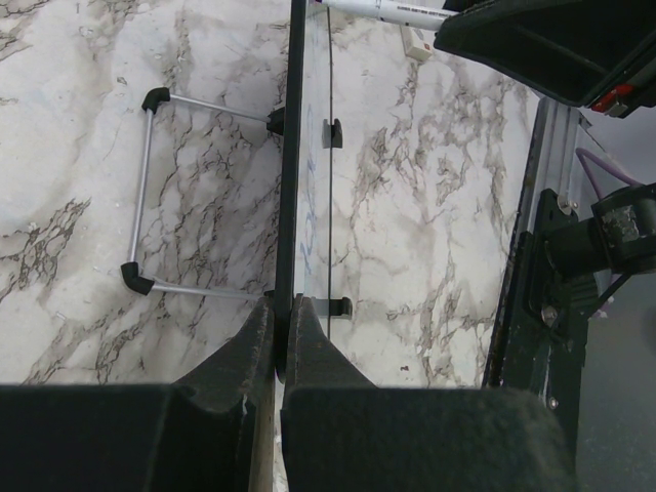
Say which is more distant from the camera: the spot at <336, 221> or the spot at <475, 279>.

The spot at <475, 279>

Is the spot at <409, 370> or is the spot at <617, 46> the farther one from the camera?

The spot at <409, 370>

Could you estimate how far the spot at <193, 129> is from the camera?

Roughly 13.7 inches

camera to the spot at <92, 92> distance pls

Roughly 12.3 inches

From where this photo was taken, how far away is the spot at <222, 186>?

Roughly 13.7 inches

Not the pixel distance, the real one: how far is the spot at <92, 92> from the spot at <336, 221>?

Roughly 8.6 inches

